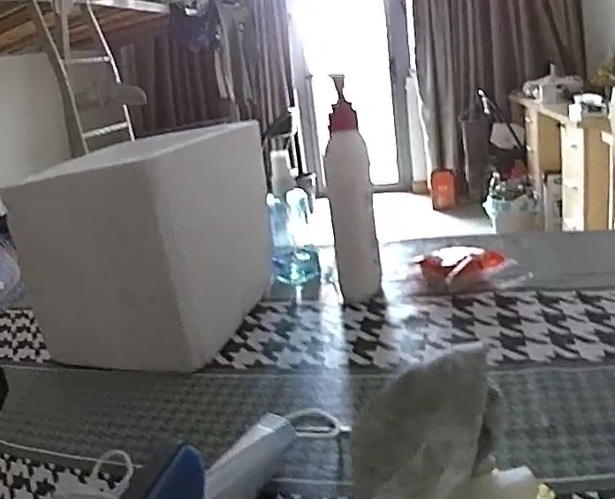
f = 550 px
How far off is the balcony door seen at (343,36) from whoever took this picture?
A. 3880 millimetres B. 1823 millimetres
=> A. 3880 millimetres
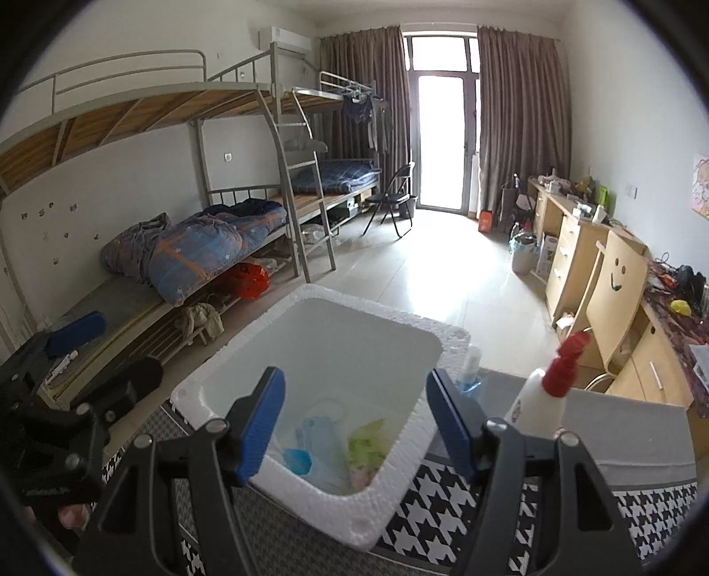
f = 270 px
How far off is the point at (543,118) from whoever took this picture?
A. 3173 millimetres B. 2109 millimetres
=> B. 2109 millimetres
